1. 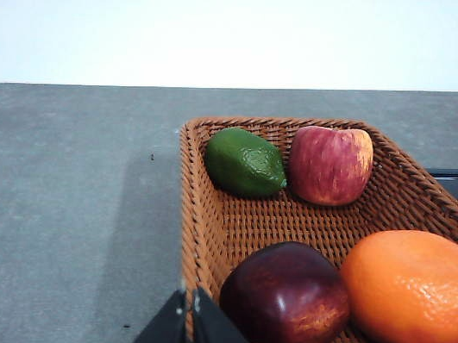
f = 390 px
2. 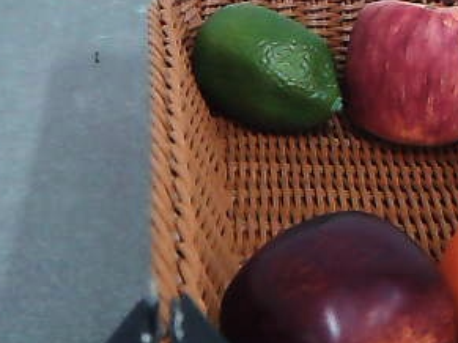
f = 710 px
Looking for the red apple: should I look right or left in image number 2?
right
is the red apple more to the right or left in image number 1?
right
